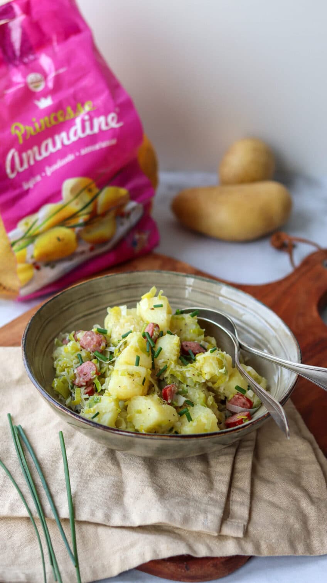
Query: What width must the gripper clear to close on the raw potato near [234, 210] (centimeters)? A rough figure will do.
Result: 6
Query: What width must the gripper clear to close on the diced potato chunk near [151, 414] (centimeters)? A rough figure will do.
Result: 3
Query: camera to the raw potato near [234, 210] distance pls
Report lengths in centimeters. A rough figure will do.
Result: 78
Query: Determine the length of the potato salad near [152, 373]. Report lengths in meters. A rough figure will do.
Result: 0.14
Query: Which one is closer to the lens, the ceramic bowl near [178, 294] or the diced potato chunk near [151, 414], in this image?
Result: diced potato chunk
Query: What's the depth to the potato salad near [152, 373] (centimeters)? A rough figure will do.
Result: 51
